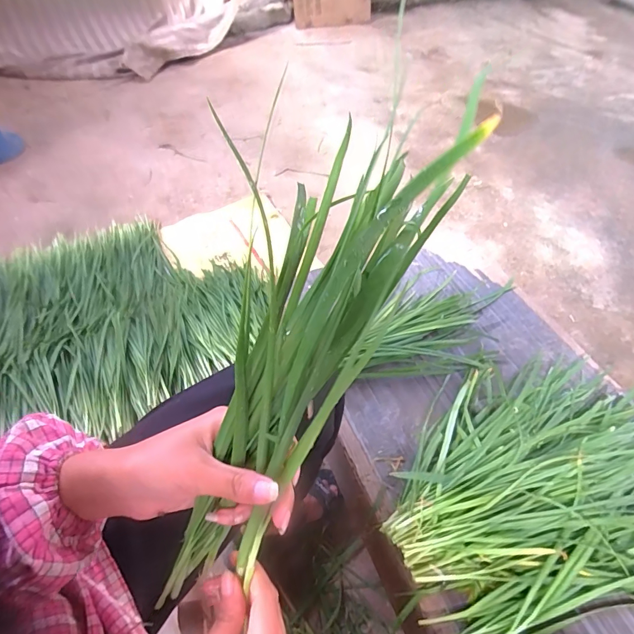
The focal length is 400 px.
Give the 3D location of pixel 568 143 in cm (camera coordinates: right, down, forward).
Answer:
(103.8, -71.5, 169.1)

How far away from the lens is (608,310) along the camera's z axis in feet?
3.61

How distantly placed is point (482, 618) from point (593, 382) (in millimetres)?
363

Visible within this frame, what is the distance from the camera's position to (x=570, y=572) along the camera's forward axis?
41.5 cm

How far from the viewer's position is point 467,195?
1.41 meters

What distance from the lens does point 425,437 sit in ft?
1.67

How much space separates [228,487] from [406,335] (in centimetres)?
43.5

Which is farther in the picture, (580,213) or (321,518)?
(580,213)

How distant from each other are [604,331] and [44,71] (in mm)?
2784

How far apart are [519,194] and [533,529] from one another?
1281 millimetres

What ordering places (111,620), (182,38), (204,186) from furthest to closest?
1. (182,38)
2. (204,186)
3. (111,620)

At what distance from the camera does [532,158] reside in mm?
1584

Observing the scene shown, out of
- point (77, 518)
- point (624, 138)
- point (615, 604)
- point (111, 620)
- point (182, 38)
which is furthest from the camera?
point (182, 38)

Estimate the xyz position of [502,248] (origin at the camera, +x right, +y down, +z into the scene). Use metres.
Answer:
(0.562, -0.208, 1.237)

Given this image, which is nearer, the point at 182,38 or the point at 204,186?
the point at 204,186

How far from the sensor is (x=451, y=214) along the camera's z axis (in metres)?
1.32

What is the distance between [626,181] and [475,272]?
122.0cm

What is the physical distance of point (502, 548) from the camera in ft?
1.35

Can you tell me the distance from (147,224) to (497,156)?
1326mm

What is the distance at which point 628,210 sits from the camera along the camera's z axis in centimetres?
138.8

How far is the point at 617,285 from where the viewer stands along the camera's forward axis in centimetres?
114.8

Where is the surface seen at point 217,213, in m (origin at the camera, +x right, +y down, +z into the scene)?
(-0.319, -0.328, 1.261)

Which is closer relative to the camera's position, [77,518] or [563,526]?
[77,518]
